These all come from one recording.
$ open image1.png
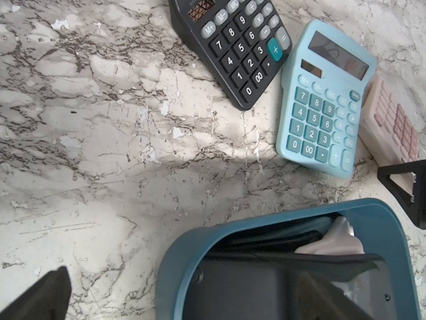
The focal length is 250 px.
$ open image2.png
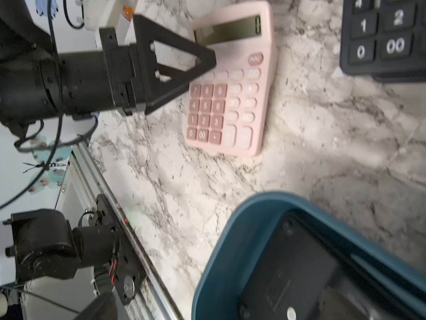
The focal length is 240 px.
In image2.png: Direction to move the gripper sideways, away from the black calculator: left.
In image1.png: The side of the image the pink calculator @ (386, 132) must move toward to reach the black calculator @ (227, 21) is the left.
